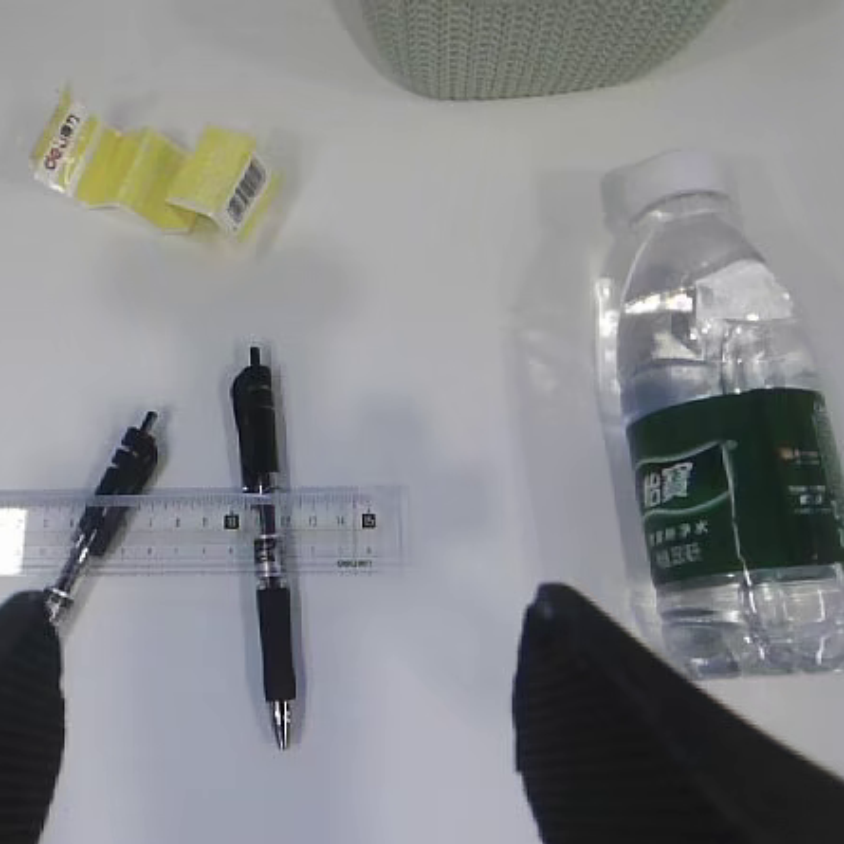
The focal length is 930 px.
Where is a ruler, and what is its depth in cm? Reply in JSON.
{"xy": [338, 530], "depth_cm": 34.0}
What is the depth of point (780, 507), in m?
0.274
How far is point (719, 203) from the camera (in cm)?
32.2
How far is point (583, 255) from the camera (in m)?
0.365
